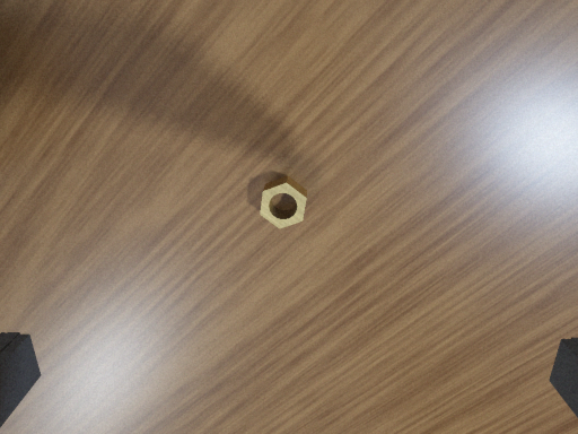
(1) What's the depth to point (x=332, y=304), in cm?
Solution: 18.0 centimetres
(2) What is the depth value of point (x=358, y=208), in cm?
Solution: 16.2 centimetres
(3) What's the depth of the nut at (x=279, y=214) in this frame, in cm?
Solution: 16.0 centimetres
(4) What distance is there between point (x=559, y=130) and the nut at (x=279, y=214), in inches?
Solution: 4.0 inches
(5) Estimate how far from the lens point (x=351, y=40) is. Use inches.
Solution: 5.4 inches
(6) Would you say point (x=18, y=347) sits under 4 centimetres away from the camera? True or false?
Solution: false
